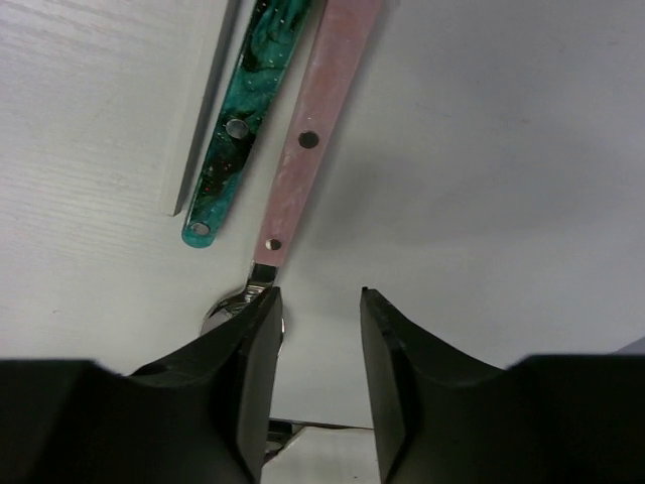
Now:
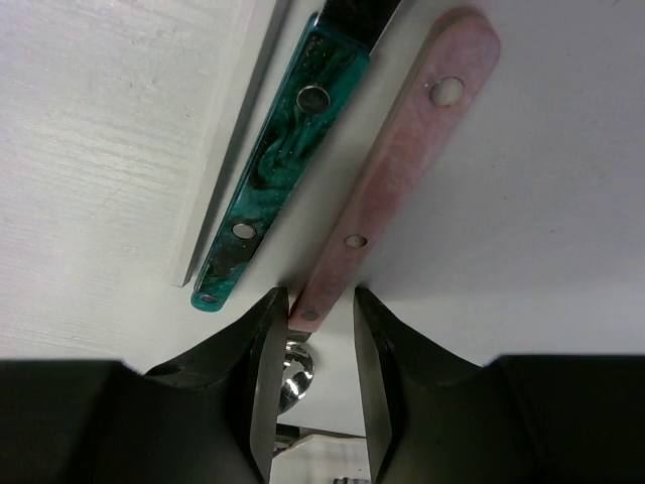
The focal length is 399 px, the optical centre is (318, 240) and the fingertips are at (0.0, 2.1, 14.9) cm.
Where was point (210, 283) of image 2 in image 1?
[202, 206]
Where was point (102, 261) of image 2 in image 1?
[91, 193]
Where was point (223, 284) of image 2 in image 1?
[215, 207]
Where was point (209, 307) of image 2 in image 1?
[200, 240]
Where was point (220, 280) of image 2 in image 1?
[212, 201]
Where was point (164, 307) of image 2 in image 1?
[154, 248]
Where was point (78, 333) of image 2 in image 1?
[59, 305]
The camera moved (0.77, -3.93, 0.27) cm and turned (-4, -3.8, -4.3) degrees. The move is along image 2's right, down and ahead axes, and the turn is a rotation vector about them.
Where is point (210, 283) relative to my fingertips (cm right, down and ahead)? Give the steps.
In image 1: (202, 206)
Lens distortion: small
Corrected for the turn = (202, 206) rotated by (4, 3.8, 4.3) degrees = (233, 171)
Shift in y = 171 − 283 = -112 px
Pixels from centre = 171 − 240 = -69 px
Depth = (focal length × move down − pixels from centre × move ahead) / shift = (399 × (-3.93) − (-69) × 0.27) / (-112) = (-1568.07 − (-18.63)) / (-112) = -1549.44 / (-112) = 13.8 cm
Right of the camera = (x − centre x) × depth / focal length = (210 − 318) × 13.8 / 399 = -3.7 cm
Down from the camera = (y − centre y) × depth / focal length = (283 − 240) × 13.8 / 399 = 1.5 cm
Offset = (right, down, depth) − fingertips = (-3.7, 1.5, 13.8) − (0.0, 2.1, 14.9) = (-3.7, -0.6, -1.1) cm
Between the fingers? maybe
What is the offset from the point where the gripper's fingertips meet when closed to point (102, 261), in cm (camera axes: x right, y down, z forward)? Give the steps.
In image 1: (91, 193)
Lens distortion: small
Corrected for the turn = (91, 193) rotated by (4, 3.8, 4.3) degrees = (127, 151)
Shift in y = 151 − 261 = -110 px
Pixels from centre = 151 − 240 = -89 px
Depth = (focal length × move down − pixels from centre × move ahead) / shift = (399 × (-3.93) − (-89) × 0.27) / (-110) = (-1568.07 − (-24.03)) / (-110) = -1544.04 / (-110) = 14.0 cm
Right of the camera = (x − centre x) × depth / focal length = (102 − 318) × 14.0 / 399 = -7.6 cm
Down from the camera = (y − centre y) × depth / focal length = (261 − 240) × 14.0 / 399 = 0.7 cm
Offset = (right, down, depth) − fingertips = (-7.6, 0.7, 14.0) − (0.0, 2.1, 14.9) = (-7.6, -1.4, -0.9) cm
Between the fingers? no
